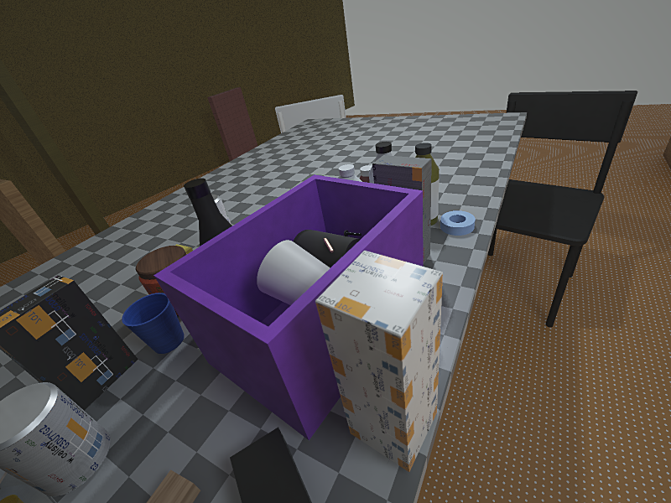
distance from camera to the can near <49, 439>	32.7 centimetres
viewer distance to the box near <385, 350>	22.8 centimetres
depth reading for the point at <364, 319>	22.3 centimetres
